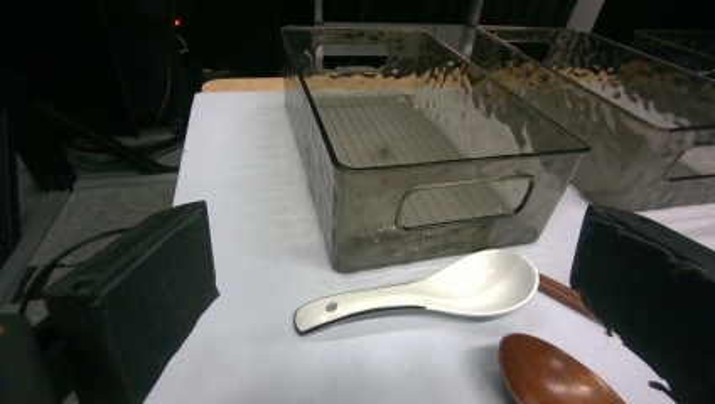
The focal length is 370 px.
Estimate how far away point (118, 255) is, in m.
0.064
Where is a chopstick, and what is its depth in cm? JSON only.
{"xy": [559, 292], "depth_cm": 21.8}
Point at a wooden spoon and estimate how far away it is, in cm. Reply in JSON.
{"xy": [547, 377], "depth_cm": 16.3}
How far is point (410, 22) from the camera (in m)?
2.069
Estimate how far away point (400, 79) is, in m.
0.429
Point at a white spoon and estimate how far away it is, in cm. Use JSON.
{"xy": [484, 285], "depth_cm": 21.2}
